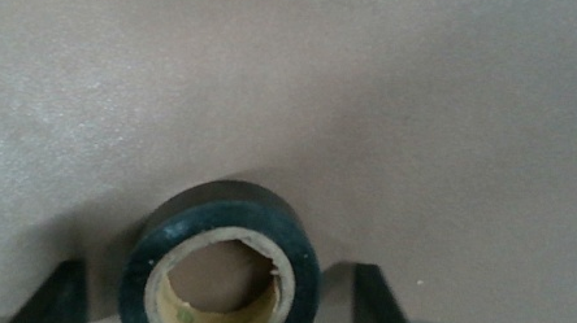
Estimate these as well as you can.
Operator: How far sideways must you move the gripper to be aligned with the black tape roll near column 222, row 280?
Robot: Best guess: 0.2 cm right.
Operator: For the gripper to line up with the black tape roll near column 222, row 280, what vertical move in the gripper's own frame is needed?
Robot: Approximately 1.3 cm up.
